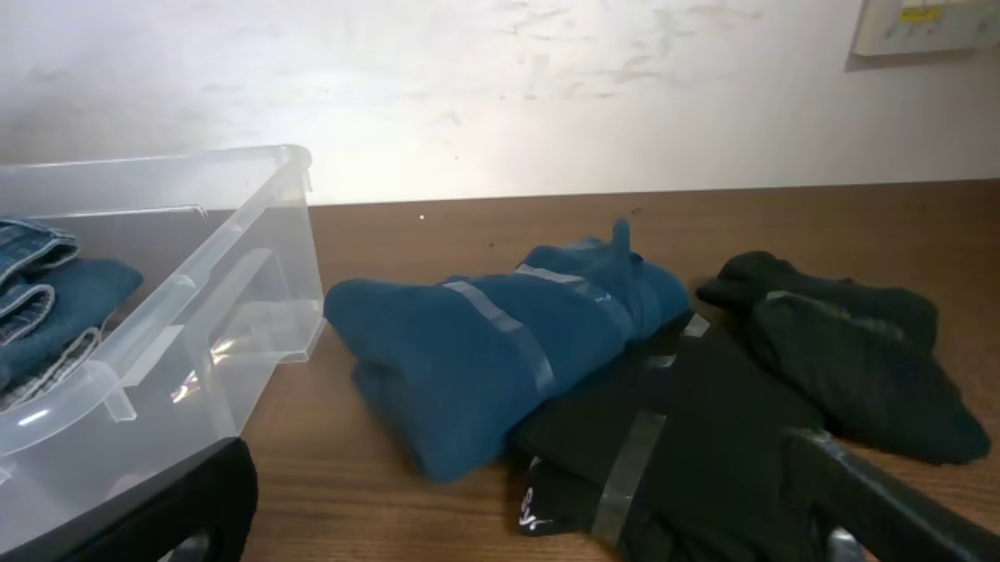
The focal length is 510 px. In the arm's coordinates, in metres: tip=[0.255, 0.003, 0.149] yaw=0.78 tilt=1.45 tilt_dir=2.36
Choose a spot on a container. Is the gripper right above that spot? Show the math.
Container: at (199, 217)
Spot straight below the gripper: below the picture
Error right in the picture ≈ -0.238 m
Error up in the picture ≈ 0.294 m
Picture right, in the arm's axes = (cos(yaw), sin(yaw)) = (cos(0.78), sin(0.78)) = (0.711, 0.703)
Picture up, in the arm's axes = (-sin(yaw), cos(yaw)) = (-0.703, 0.711)
Move = error right · picture right + error up · picture up = -0.238 · (0.711, 0.703) + 0.294 · (-0.703, 0.711) = (-0.376, 0.042) m
Target = tip + move = (0.255, 0.003) + (-0.376, 0.042) = (-0.121, 0.045) m
Distance to move = √((-0.376)² + 0.042²) = 0.378 m
Lined up (within 0.02 m)? 0.378 ≥ 0.02, so no
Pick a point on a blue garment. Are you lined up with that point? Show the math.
Blue garment: at (474, 345)
Spot straight below the gripper: below the picture
Error right in the picture ≈ -0.018 m
Error up in the picture ≈ 0.144 m
Picture right, in the arm's axes = (cos(yaw), sin(yaw)) = (cos(0.78), sin(0.78)) = (0.711, 0.703)
Picture up, in the arm's axes = (-sin(yaw), cos(yaw)) = (-0.703, 0.711)
Move = error right · picture right + error up · picture up = -0.018 · (0.711, 0.703) + 0.144 · (-0.703, 0.711) = (-0.114, 0.090) m
Target = tip + move = (0.255, 0.003) + (-0.114, 0.090) = (0.141, 0.093) m
Distance to move = √((-0.114)² + 0.090²) = 0.145 m
Lined up (within 0.02 m)? 0.145 ≥ 0.02, so no
